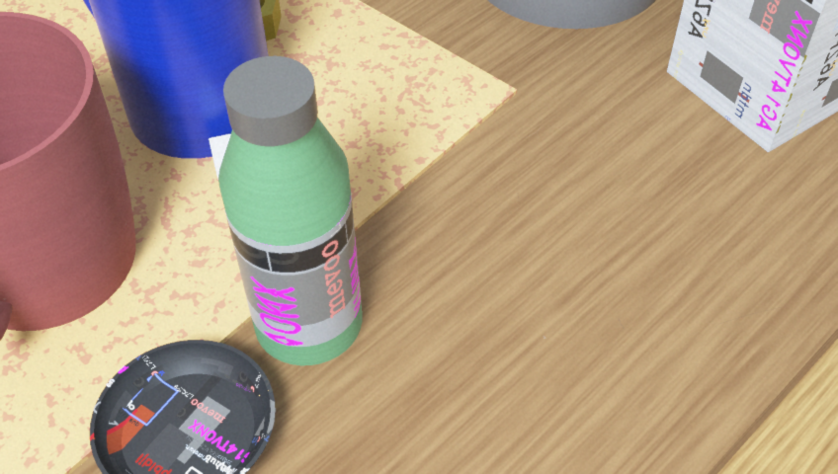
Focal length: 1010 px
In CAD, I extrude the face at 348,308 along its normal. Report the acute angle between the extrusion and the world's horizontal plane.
0 deg.
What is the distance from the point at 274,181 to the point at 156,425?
12.5cm.
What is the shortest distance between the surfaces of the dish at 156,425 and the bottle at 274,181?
1.1cm.
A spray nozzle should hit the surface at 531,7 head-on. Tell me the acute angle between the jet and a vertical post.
74 deg.
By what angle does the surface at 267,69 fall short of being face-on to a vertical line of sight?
0 deg.
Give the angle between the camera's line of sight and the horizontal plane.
51 deg.
